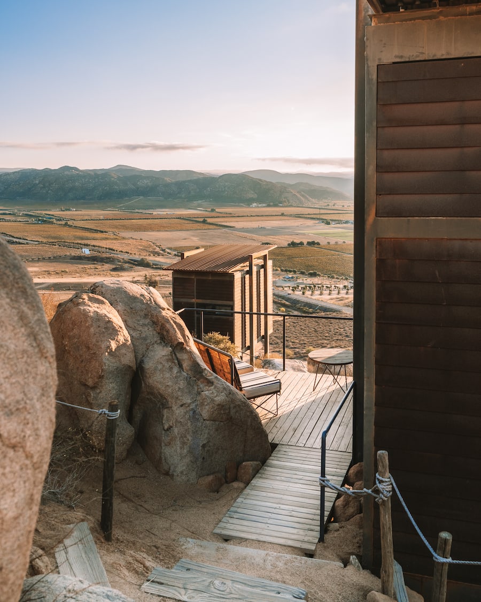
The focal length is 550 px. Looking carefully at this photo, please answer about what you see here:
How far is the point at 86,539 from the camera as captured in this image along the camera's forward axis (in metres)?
4.31

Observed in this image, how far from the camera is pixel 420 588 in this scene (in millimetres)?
5027

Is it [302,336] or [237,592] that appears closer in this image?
[237,592]

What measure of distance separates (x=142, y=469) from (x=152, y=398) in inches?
32.7

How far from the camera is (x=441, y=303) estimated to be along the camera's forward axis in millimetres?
4754

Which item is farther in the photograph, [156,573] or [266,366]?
[266,366]

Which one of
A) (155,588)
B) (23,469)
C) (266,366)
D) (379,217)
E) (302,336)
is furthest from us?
(302,336)

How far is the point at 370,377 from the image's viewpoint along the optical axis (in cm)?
501

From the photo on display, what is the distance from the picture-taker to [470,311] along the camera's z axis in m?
4.68

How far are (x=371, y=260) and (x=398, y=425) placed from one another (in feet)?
4.96

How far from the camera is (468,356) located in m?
4.72

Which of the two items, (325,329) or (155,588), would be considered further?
(325,329)

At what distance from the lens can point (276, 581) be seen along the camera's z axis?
15.0 feet

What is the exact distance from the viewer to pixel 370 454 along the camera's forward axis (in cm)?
509

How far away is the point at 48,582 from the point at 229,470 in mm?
4001

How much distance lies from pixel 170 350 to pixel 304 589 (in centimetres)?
339

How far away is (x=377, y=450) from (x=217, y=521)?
197 cm

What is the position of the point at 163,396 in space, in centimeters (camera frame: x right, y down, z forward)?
(-93, 116, 667)

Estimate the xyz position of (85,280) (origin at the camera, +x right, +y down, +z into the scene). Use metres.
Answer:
(-14.08, -1.89, 50.09)

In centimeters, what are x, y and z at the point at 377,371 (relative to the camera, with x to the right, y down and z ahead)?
(124, 63, 500)

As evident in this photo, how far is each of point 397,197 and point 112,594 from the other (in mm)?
3658

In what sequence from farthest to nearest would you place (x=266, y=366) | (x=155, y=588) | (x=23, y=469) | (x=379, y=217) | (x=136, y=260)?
(x=136, y=260), (x=266, y=366), (x=379, y=217), (x=155, y=588), (x=23, y=469)

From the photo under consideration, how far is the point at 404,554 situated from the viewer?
200 inches
